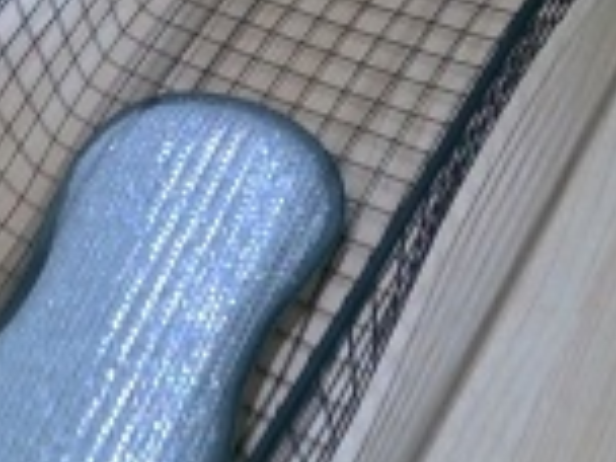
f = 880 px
Operator: i need the depth for point (10, 156)
(in mm)
Robot: 328 millimetres
Operator: camera to the scouring sponge at (139, 346) distance pls
(in mm)
Robot: 261 millimetres
